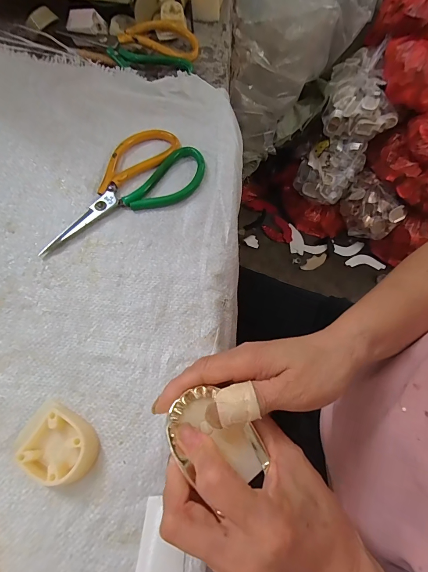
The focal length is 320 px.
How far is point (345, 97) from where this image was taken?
3.000 ft

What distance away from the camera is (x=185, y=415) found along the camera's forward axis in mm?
196

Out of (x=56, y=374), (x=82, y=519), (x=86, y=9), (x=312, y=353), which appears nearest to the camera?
(x=312, y=353)

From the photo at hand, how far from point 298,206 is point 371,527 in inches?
41.40

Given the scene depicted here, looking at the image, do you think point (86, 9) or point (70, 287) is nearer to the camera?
point (70, 287)

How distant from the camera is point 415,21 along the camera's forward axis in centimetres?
80.2

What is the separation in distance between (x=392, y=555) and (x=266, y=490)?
0.12 m

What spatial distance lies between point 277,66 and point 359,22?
305 millimetres

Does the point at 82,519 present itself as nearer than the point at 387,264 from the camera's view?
Yes

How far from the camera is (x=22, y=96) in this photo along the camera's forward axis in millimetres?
393

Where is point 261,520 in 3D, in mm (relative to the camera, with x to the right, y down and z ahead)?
(23, 113, 154)

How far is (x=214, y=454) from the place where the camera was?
0.17 m

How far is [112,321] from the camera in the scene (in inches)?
11.75

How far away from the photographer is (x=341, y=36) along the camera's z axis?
82.2 cm

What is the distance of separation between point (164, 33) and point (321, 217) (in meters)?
0.81

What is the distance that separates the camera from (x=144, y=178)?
1.178ft

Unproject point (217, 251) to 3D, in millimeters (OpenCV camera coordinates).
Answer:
(3, -36, 327)

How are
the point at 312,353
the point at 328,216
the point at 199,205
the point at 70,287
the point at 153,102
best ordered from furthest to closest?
the point at 328,216, the point at 153,102, the point at 199,205, the point at 70,287, the point at 312,353

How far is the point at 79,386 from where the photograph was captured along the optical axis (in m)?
0.28

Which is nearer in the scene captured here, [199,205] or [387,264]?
[199,205]

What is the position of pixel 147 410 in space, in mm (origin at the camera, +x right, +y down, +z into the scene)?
(-57, 105, 269)

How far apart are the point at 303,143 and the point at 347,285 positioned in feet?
1.64

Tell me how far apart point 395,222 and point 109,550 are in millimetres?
1067
